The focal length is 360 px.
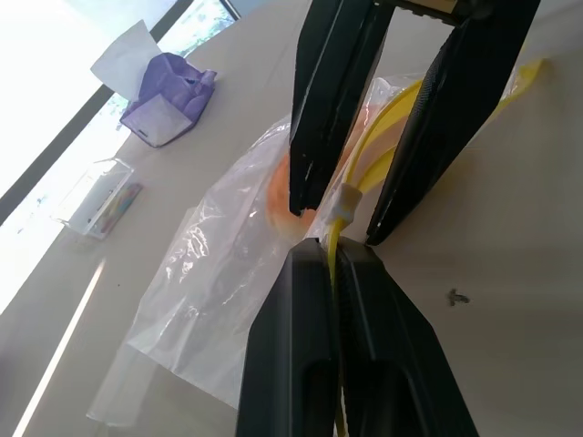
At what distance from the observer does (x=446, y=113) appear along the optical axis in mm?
91

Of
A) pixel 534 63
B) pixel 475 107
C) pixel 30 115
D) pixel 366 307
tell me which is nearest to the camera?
pixel 366 307

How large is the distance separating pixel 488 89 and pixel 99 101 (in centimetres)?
89.4

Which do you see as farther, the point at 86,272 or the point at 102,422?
the point at 86,272

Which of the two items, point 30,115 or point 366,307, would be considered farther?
point 30,115

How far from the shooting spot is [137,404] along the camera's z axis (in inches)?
8.35

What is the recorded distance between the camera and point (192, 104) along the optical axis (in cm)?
46.5

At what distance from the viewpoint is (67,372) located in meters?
0.30

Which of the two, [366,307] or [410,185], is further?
[410,185]

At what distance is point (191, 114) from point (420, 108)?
0.42m

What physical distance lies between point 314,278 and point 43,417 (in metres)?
0.32

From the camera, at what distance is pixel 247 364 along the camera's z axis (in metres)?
0.06

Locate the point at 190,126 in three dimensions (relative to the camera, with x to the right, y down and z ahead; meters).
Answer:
(-0.131, -0.129, 0.470)

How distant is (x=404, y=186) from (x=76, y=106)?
2.873ft

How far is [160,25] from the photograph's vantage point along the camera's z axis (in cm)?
90.1

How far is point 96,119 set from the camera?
0.81 meters

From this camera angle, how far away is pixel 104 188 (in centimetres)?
47.5

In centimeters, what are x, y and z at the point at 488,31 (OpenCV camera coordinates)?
(4.8, -4.7, 8.5)

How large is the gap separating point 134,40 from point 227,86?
0.13 meters

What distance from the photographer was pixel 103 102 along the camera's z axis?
0.81 m

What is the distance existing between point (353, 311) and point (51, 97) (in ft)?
2.94

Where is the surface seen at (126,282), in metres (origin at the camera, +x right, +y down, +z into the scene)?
(-0.149, 0.053, 0.324)

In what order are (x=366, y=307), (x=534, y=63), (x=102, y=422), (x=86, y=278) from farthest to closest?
(x=86, y=278), (x=102, y=422), (x=534, y=63), (x=366, y=307)
